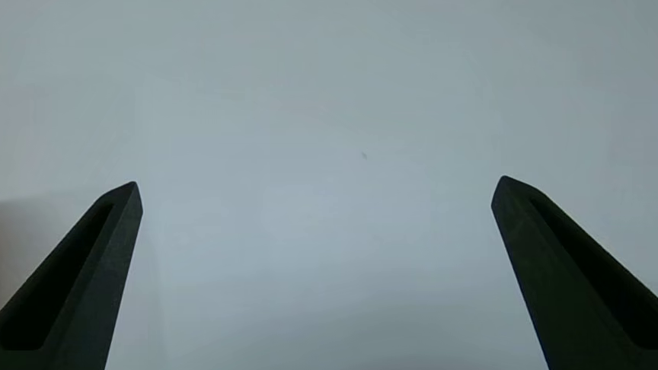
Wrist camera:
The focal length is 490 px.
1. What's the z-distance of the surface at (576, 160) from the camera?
Depth: 27.4 cm.
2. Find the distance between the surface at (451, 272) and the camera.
I'd say 26.1 cm.
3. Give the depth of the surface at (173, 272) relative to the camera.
Looks like 26.2 cm.
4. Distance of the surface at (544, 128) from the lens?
The surface at (544, 128) sits about 27.8 cm away.
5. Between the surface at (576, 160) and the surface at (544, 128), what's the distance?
About 2.3 cm apart.
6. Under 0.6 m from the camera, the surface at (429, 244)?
yes
